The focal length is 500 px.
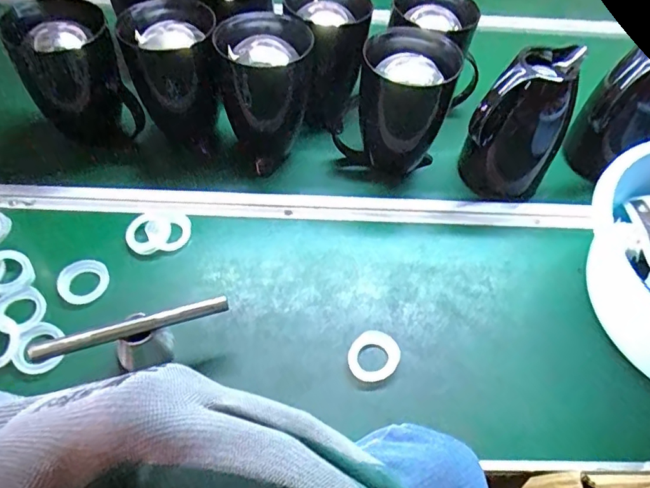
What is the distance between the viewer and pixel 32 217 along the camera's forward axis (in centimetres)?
66.9

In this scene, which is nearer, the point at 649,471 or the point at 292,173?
the point at 649,471

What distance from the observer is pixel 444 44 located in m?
0.65

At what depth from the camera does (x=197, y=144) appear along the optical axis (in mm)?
787

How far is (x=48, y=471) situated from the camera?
0.14 metres

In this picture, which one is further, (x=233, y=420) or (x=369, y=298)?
(x=369, y=298)

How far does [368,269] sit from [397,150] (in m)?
0.19

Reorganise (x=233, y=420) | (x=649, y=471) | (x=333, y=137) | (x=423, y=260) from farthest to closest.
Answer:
(x=333, y=137)
(x=423, y=260)
(x=649, y=471)
(x=233, y=420)

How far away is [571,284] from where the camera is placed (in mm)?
655

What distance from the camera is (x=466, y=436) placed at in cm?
55.1

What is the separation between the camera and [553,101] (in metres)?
0.66

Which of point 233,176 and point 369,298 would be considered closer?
point 369,298

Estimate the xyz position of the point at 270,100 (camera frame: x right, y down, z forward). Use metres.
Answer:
(-0.079, -0.208, 0.724)

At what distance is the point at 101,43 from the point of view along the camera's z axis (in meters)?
0.63

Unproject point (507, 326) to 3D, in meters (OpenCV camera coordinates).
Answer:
(0.229, 0.104, 0.629)

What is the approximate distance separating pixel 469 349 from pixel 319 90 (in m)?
0.43

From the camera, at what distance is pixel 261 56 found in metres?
0.68

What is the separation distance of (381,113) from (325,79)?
11.5 centimetres

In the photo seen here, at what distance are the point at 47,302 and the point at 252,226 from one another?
26.9 centimetres

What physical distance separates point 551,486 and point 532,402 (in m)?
0.10

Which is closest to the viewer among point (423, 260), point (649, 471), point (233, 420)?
point (233, 420)

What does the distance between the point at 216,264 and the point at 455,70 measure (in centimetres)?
40.2

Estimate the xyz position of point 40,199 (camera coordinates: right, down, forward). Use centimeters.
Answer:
(-39.4, -6.2, 69.4)
